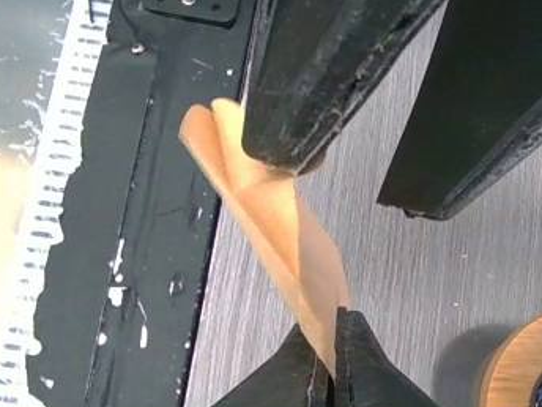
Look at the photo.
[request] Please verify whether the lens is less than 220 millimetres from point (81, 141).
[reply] No.
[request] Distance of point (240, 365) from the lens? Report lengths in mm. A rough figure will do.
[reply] Roughly 413 millimetres.
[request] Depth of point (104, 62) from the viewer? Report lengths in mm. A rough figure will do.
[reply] Roughly 463 millimetres.
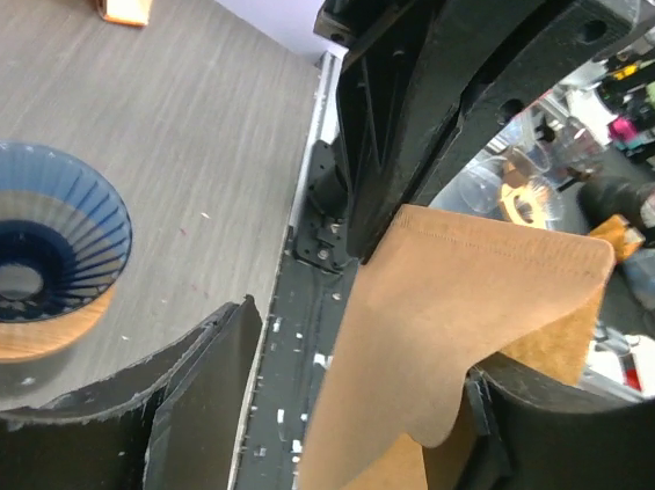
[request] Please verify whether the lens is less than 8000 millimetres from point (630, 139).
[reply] Yes.
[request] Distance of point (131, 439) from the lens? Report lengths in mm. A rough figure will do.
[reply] Roughly 59 millimetres.
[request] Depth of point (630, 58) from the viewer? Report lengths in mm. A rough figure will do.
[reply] Roughly 1175 millimetres.
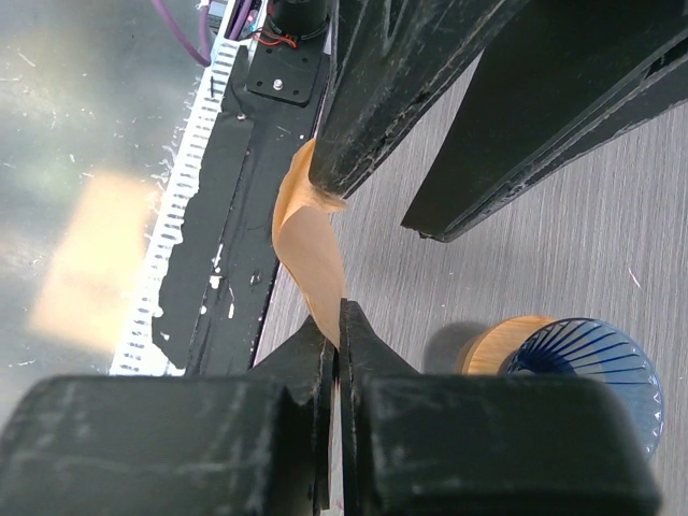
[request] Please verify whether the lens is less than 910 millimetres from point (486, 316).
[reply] Yes.
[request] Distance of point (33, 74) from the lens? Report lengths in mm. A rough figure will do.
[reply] Roughly 438 millimetres.
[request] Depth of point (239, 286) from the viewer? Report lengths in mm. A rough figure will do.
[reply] Roughly 421 millimetres.
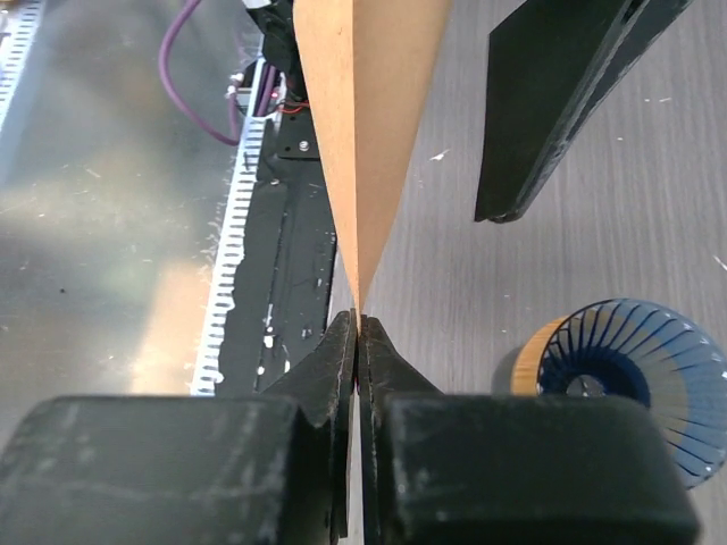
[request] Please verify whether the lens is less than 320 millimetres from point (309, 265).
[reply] No.
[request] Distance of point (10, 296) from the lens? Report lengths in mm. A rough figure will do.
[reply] Roughly 503 millimetres.
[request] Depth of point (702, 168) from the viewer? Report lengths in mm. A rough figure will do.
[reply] Roughly 440 millimetres.
